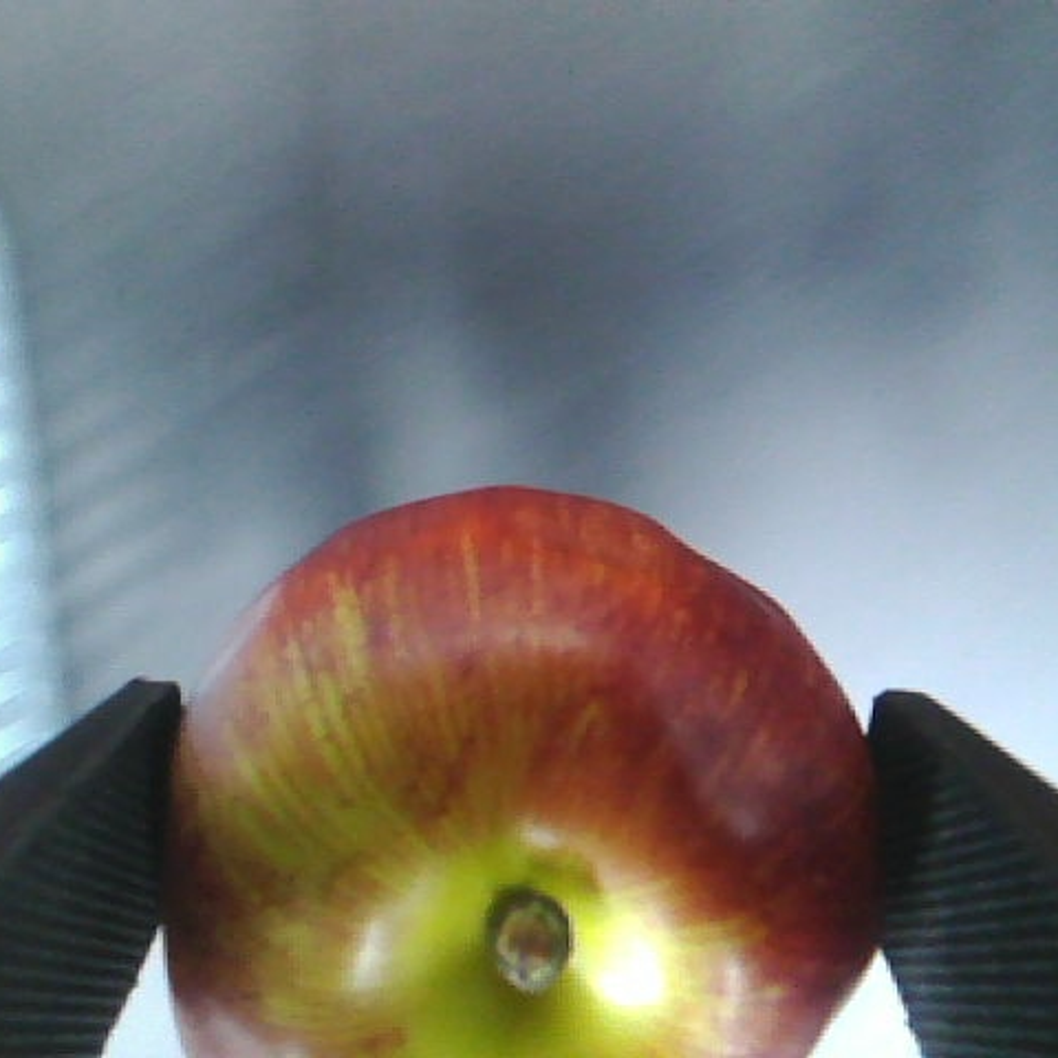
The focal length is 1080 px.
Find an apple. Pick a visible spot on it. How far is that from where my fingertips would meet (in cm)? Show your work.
Where the fingertips would meet: at (548, 768), depth ≈ 12.0 cm
Apple: at (521, 781), depth ≈ 8.7 cm
Ahead = object depth − fingertip depth = 8.7 − 12.0 = -3.3 cm
Right of the fingertips ≈ -0.2 cm
Down from the fingertips ≈ -0.7 cm
Distance = √(ahead² + right² + down²) = √((-3.3)² + (-0.2)² + (-0.7)²) = 3.4 cm
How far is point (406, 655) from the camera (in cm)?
9.7
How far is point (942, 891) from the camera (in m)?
0.102
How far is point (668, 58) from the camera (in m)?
0.248
